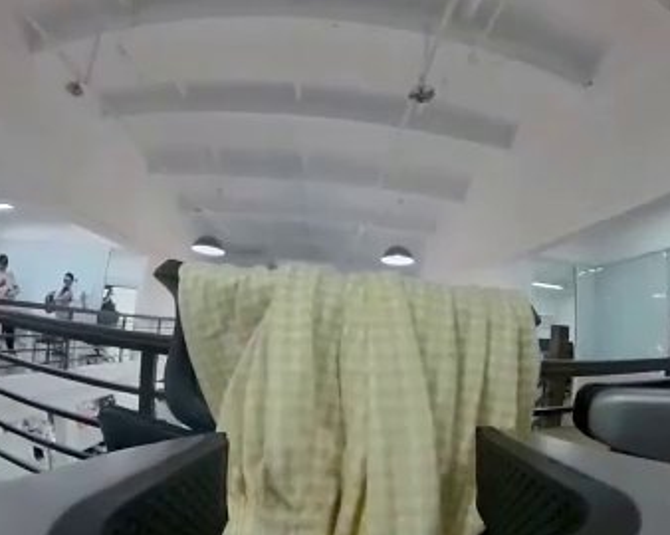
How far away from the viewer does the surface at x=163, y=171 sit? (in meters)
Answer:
Estimated at 4.791 meters.
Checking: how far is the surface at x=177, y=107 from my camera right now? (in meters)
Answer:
The depth is 3.542 meters.
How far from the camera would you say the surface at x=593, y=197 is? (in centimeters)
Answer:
Estimated at 222.5 centimeters.
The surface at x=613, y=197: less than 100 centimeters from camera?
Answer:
No
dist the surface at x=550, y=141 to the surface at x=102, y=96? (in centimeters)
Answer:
Somewhere around 563.3 centimeters.
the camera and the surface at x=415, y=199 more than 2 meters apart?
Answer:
Yes
